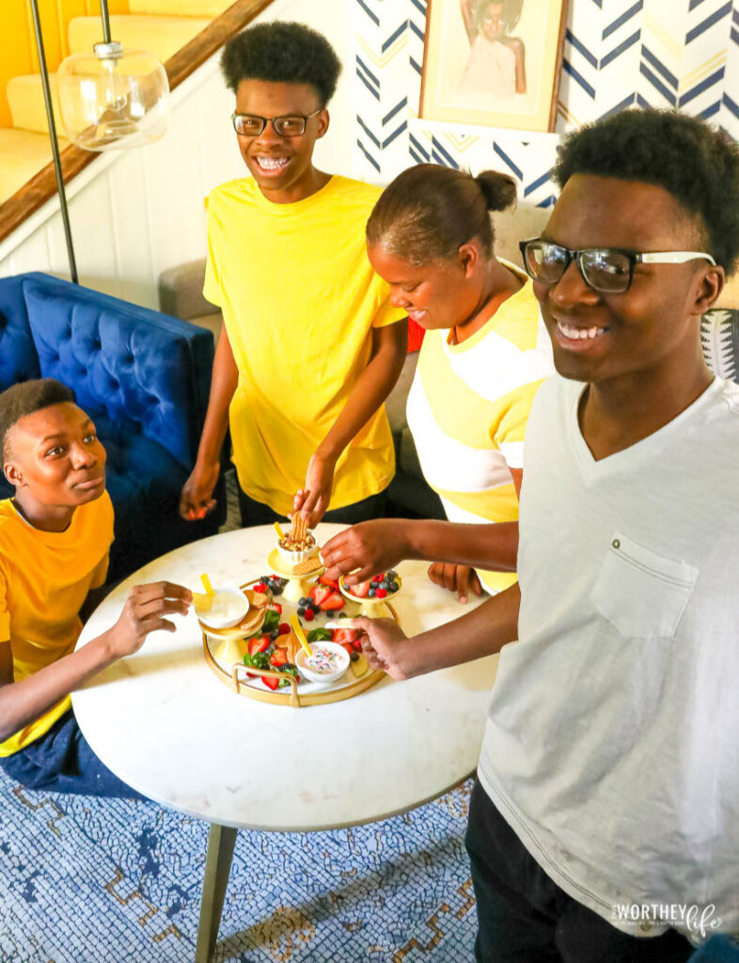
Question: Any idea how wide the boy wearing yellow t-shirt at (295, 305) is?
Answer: 0.37 meters

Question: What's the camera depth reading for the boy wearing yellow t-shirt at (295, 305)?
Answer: 2.45 meters

